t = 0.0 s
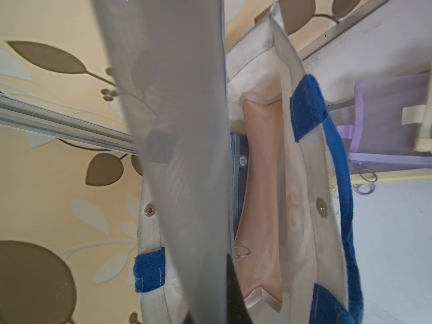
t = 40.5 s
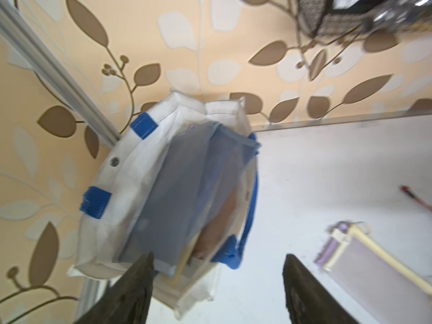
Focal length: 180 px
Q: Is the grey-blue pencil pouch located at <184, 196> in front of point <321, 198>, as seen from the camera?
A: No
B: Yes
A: B
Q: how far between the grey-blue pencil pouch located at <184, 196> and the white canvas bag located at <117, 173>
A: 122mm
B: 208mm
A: A
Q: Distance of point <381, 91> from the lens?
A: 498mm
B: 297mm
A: A
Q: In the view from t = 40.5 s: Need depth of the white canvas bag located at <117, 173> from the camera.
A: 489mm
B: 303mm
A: B
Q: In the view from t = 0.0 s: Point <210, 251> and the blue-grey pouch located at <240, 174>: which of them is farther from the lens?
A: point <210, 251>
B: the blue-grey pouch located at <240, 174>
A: B
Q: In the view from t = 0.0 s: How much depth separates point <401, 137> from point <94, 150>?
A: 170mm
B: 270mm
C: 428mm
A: A
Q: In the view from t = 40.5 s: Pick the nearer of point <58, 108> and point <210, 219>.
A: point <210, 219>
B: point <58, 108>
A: A
